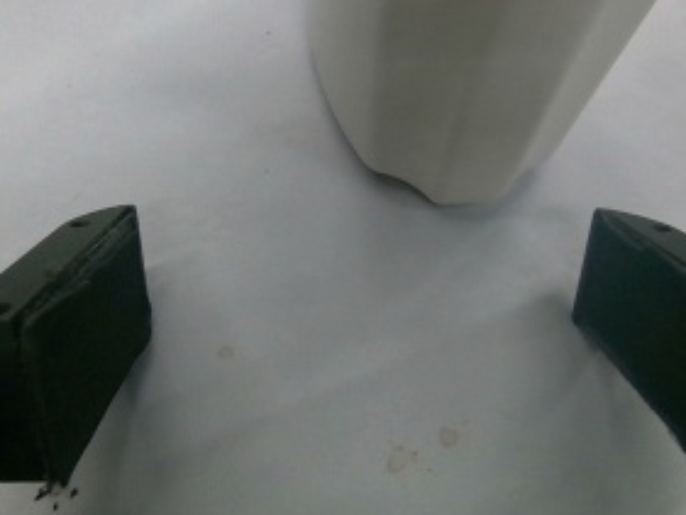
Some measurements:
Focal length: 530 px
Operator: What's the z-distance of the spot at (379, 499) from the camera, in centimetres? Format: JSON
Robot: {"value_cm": 9.1}
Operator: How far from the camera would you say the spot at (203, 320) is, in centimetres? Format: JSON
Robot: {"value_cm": 10.1}
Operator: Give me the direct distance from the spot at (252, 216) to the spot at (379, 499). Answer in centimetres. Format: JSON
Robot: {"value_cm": 5.9}
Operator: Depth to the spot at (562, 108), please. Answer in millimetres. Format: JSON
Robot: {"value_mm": 95}
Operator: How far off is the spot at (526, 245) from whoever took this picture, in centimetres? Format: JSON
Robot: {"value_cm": 11.2}
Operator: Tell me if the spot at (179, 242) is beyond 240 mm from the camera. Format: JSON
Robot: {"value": false}
